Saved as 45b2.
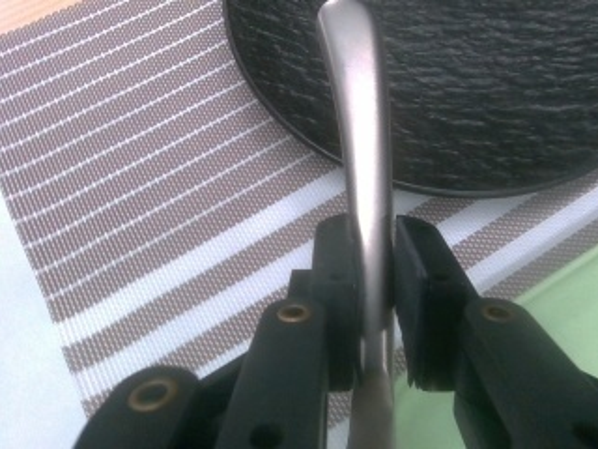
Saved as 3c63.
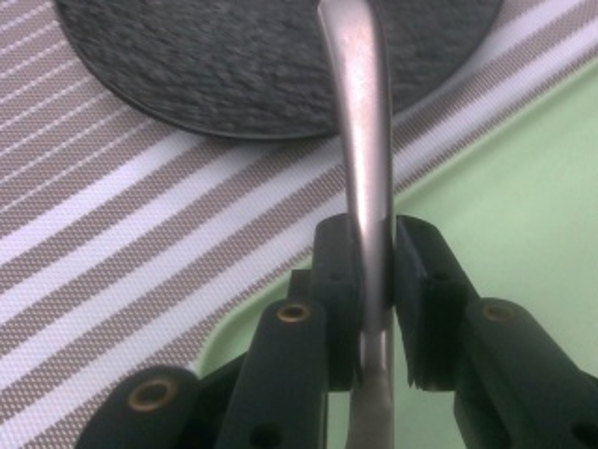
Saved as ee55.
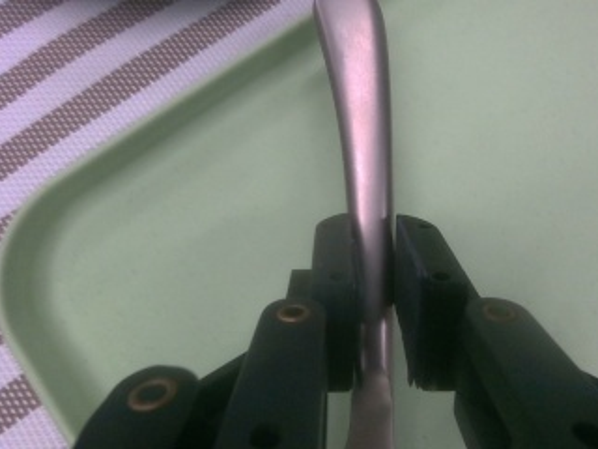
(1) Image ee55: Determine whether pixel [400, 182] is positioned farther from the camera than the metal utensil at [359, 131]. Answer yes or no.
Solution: yes
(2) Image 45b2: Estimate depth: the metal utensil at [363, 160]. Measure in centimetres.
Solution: Close to 9.6 cm.
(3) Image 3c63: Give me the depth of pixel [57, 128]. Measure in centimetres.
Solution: It's about 19.4 cm away.
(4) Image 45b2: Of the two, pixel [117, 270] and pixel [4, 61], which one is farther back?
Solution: Pixel [4, 61], it's more distant.
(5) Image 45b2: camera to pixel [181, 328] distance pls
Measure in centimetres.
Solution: Roughly 16.8 cm.
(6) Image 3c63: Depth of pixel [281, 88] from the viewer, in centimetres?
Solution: 17.3 cm, roughly.
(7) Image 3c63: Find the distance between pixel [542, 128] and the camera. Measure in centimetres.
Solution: About 16.8 cm from the camera.
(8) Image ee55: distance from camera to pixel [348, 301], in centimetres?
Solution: That's 7.6 cm.
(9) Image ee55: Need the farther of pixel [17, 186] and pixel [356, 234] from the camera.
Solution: Pixel [17, 186] is the farther one.
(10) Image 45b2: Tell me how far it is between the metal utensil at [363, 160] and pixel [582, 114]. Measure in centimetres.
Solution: Approximately 12.6 cm.
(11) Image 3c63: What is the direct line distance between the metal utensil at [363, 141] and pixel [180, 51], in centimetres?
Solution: It's about 12.4 cm.
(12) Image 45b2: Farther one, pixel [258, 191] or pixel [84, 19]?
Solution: Pixel [84, 19] is further away.
